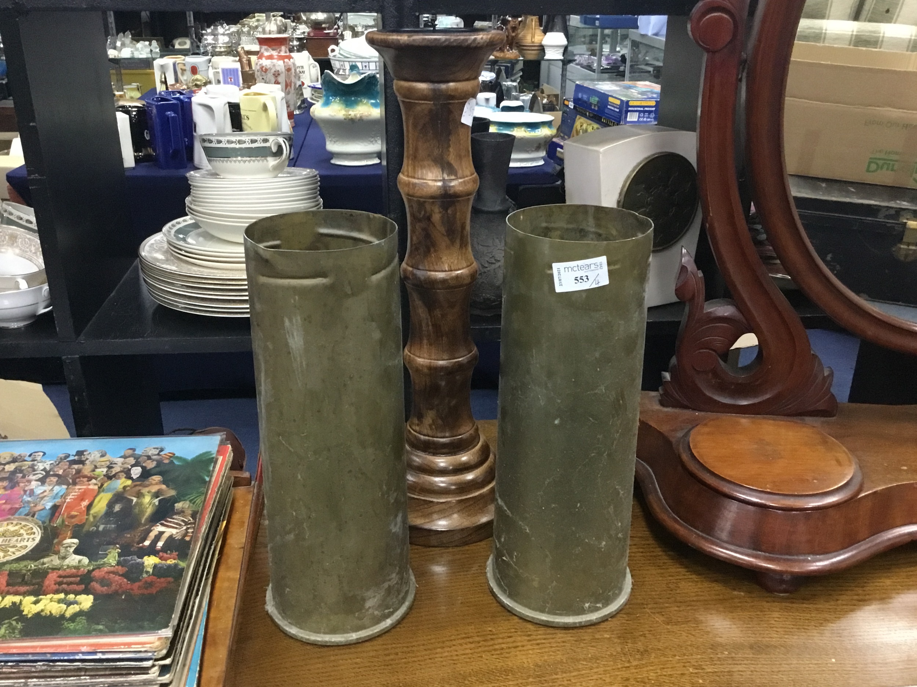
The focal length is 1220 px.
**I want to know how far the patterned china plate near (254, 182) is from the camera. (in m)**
1.57 meters

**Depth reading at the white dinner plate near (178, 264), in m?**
1.54 meters

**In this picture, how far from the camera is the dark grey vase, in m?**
1.48 meters

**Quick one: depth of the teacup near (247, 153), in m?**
1.56 meters

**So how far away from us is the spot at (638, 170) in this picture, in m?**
1.49 meters

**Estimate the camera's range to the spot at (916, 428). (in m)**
1.49 meters

